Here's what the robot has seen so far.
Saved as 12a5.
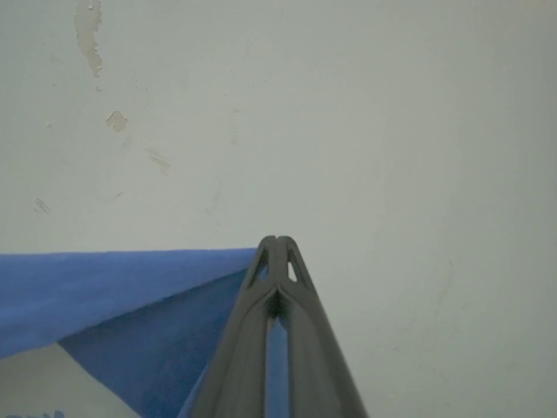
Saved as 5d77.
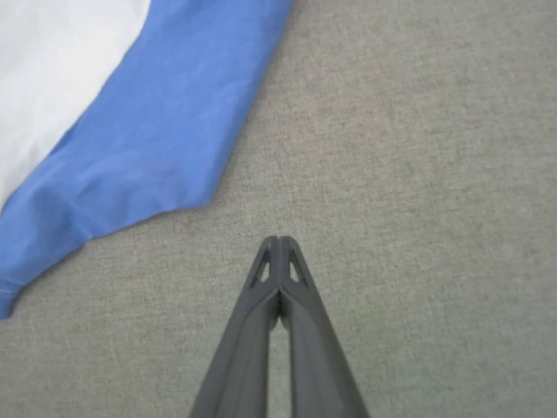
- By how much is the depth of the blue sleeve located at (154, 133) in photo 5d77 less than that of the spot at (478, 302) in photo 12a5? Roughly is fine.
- 14 centimetres
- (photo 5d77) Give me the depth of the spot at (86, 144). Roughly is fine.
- 16 centimetres
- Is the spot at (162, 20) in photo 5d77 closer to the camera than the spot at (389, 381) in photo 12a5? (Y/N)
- Y
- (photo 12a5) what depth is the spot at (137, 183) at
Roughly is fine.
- 25 centimetres
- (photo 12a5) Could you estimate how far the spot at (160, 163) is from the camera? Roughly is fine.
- 25 centimetres
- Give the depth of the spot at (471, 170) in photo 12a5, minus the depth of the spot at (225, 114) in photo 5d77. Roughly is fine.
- 15 centimetres
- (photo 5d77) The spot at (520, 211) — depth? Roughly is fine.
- 13 centimetres
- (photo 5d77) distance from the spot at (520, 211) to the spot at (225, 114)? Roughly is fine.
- 15 centimetres
